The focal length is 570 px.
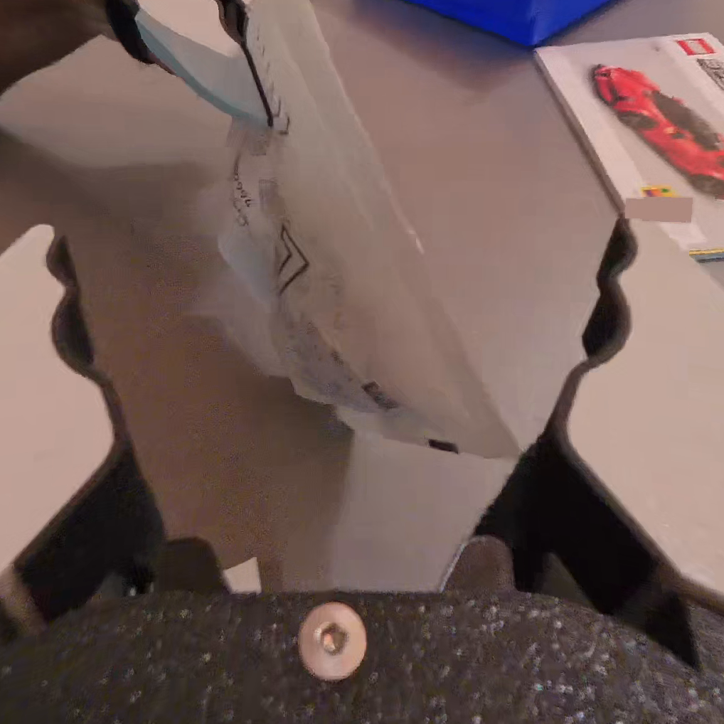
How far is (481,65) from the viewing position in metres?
0.372

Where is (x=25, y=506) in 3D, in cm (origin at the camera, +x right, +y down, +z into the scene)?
(-3.8, 1.5, 6.8)

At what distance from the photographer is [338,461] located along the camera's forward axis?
23.8cm

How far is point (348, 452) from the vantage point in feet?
0.784

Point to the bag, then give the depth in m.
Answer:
[346, 227], 0.148 m

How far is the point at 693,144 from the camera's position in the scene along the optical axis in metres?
0.320

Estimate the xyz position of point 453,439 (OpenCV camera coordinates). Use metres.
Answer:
(0.023, 0.018, 0.153)

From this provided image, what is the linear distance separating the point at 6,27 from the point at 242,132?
8.03 inches

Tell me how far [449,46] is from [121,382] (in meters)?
0.321

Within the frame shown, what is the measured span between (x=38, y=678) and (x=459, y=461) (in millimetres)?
196

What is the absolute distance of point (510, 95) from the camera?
0.354 metres

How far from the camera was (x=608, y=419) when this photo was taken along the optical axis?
0.078m

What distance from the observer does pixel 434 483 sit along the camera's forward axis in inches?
9.18

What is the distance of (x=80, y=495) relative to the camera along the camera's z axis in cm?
6.9

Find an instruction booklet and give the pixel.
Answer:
(716, 146)
